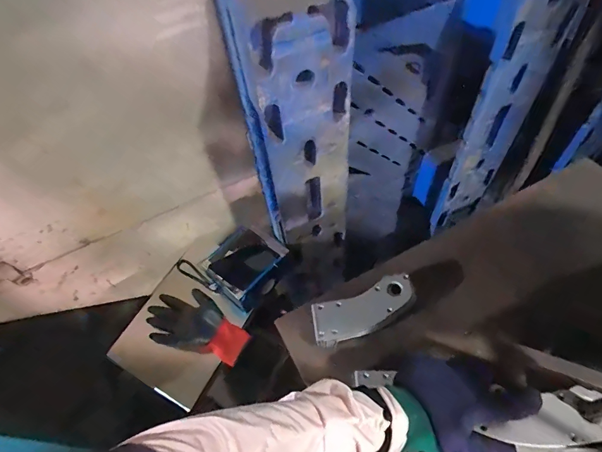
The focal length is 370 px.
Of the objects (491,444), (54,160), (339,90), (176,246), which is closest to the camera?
(491,444)

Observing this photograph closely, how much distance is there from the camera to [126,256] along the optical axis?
2.736ft

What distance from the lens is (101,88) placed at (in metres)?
0.582

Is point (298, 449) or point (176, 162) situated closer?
point (298, 449)

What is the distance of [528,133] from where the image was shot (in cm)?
81.3

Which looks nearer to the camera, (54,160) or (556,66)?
(54,160)

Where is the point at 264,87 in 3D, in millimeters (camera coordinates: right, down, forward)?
(-48, -184, 490)

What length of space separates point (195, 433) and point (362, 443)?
0.167 meters

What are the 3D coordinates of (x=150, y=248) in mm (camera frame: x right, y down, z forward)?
(-346, 52, 849)

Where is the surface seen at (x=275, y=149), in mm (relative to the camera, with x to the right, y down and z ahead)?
(-40, -120, 574)

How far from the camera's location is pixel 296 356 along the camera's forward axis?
629 millimetres

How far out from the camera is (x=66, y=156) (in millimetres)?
625

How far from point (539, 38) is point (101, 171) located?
0.827 meters

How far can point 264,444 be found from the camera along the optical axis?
30.9 cm

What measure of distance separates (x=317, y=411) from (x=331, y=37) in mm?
437

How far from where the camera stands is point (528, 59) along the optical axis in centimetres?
64.9

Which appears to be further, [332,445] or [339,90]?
[339,90]

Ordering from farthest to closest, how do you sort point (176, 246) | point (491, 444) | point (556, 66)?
point (176, 246)
point (556, 66)
point (491, 444)

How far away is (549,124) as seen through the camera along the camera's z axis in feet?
2.575

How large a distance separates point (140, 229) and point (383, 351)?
55.4 cm

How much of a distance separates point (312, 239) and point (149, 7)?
50.7 cm

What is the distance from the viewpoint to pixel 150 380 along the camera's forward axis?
0.711 metres

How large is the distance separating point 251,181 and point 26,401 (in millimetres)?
767
